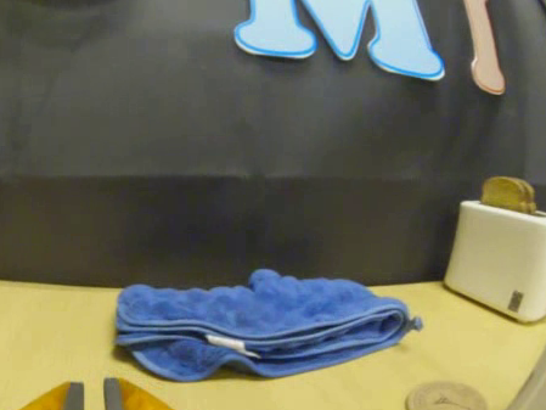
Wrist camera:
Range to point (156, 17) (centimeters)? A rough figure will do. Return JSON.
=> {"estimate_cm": 48}
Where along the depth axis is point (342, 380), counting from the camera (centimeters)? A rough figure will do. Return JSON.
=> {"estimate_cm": 37}
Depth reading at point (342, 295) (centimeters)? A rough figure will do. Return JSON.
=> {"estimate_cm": 51}
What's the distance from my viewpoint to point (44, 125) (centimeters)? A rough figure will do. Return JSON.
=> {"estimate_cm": 44}
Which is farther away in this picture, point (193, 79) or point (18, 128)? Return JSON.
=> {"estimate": "point (193, 79)"}
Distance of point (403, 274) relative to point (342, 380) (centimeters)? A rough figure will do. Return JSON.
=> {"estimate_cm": 35}
